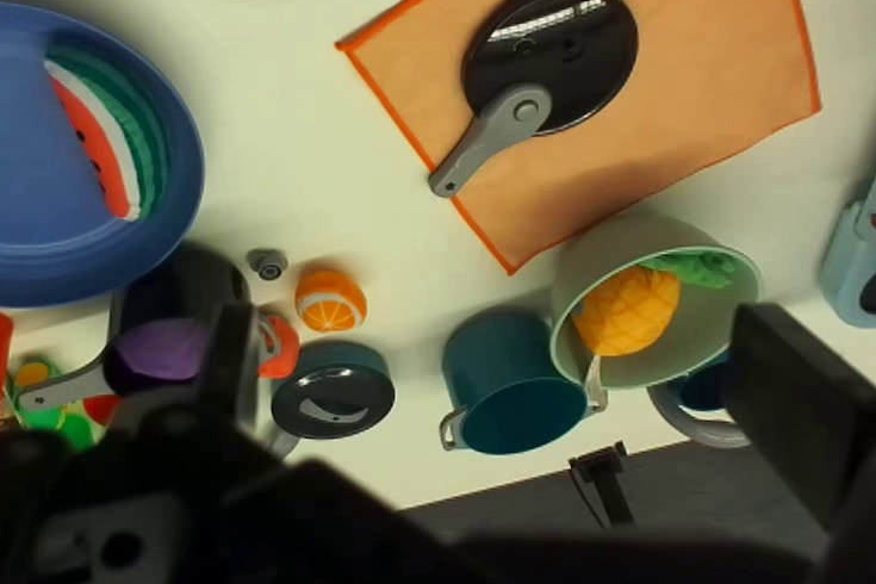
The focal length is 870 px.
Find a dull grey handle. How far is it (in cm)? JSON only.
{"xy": [489, 141], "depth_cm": 62.6}
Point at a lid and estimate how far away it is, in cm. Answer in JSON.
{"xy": [552, 44], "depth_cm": 58.6}
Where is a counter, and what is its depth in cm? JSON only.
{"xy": [279, 93], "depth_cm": 59.5}
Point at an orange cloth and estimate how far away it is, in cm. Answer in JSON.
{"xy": [709, 32], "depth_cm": 60.9}
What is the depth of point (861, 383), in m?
0.13
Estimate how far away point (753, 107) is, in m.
0.66
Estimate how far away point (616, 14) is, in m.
0.58
